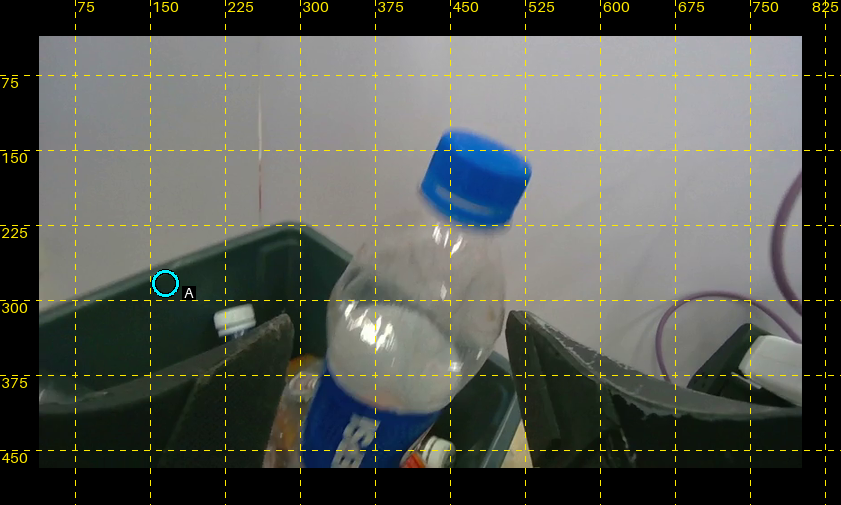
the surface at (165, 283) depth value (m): 0.295
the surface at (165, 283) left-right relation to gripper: left
